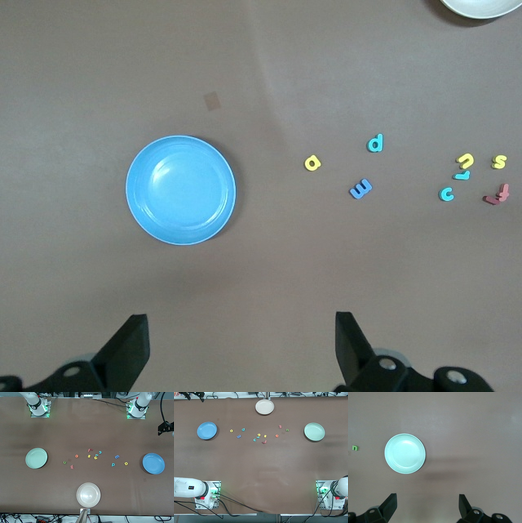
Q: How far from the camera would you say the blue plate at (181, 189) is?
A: 23.0in
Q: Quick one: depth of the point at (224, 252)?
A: 23.9in
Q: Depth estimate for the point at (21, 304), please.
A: 24.6in
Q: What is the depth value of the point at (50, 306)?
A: 24.7in
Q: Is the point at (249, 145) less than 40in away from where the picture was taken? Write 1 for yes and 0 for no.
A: 1
